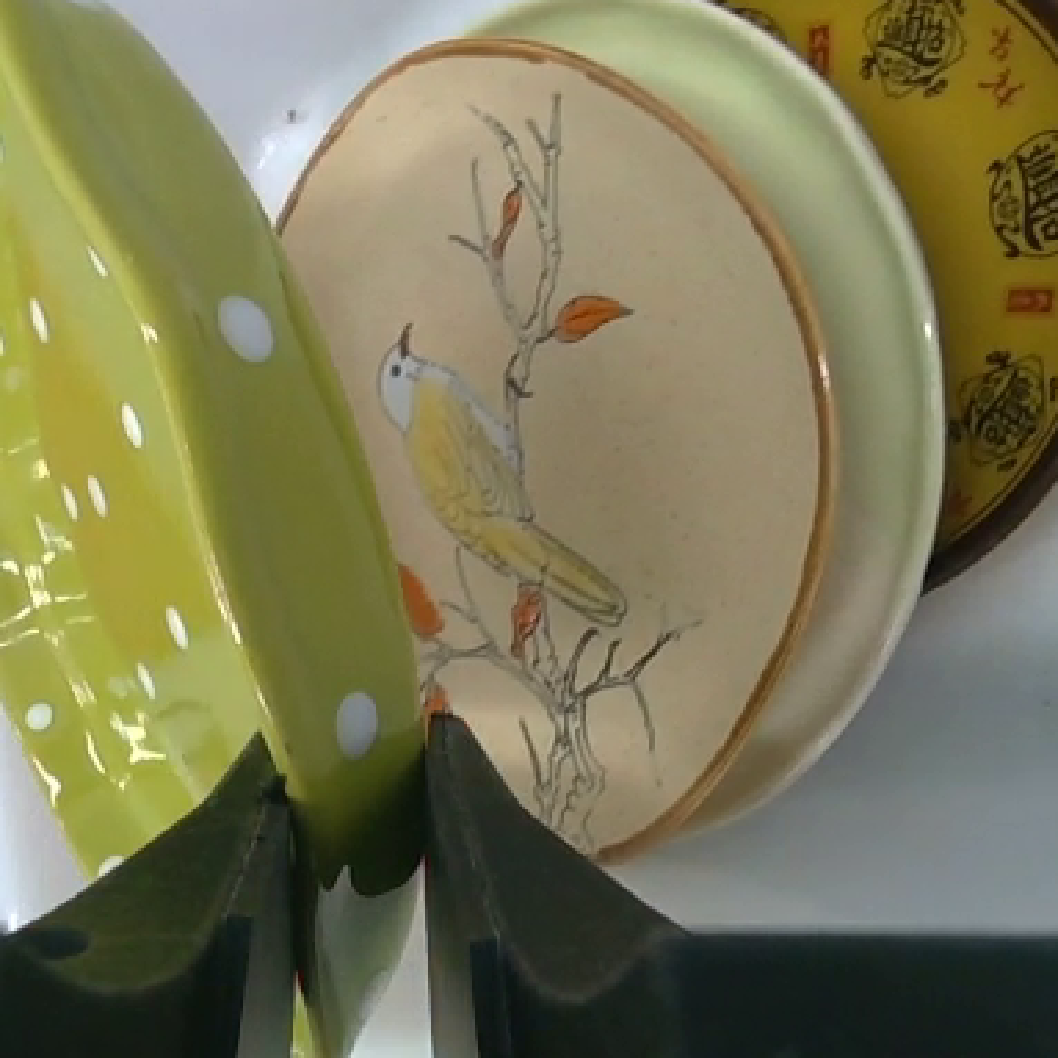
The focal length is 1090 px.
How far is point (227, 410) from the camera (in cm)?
10.9
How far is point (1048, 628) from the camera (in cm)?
22.7
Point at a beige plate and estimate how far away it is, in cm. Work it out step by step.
Location: (562, 310)
Opposite edges: (479, 42), (703, 794)
Size in the image = sqrt((703 - 479)**2 + (794 - 42)**2) = 785 px
Real size ~ 17.3 cm
Depth = focal length * real size / size in the image = 1090 * 17.3 / 785 = 24.0 cm
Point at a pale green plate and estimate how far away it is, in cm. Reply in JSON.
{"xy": [103, 506], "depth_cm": 21.0}
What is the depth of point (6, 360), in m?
0.224
